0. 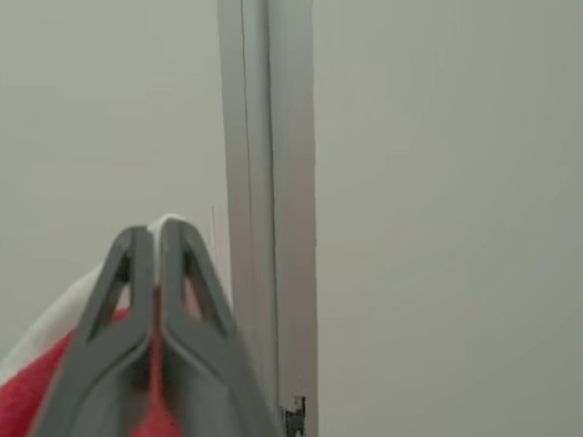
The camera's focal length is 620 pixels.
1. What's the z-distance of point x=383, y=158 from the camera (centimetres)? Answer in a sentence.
Its depth is about 44.9 cm.
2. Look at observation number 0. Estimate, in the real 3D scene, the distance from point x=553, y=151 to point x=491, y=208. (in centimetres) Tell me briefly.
Around 5.0 cm.
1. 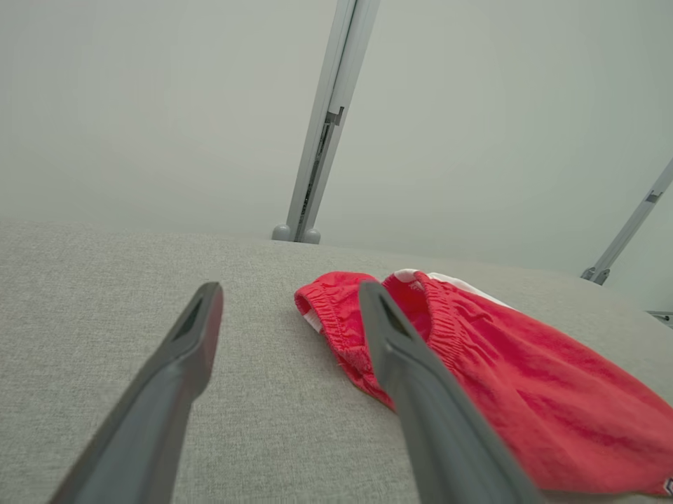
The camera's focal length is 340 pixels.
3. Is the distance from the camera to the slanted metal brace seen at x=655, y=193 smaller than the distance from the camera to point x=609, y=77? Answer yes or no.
no
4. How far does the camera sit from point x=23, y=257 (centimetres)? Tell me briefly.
Close to 25.8 cm.
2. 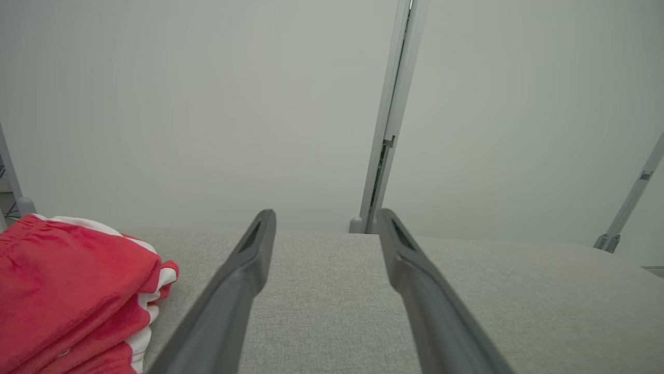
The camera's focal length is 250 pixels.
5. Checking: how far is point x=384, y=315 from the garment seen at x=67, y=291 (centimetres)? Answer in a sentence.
They're about 27.0 cm apart.
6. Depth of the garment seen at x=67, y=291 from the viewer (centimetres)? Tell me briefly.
Looks like 16.0 cm.
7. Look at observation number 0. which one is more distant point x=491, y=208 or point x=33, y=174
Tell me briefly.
Looks like point x=33, y=174.
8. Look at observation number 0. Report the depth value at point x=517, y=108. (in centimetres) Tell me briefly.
Close to 41.9 cm.
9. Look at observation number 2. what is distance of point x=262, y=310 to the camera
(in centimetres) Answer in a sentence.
It's 26.6 cm away.
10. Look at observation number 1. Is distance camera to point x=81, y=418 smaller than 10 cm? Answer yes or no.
no
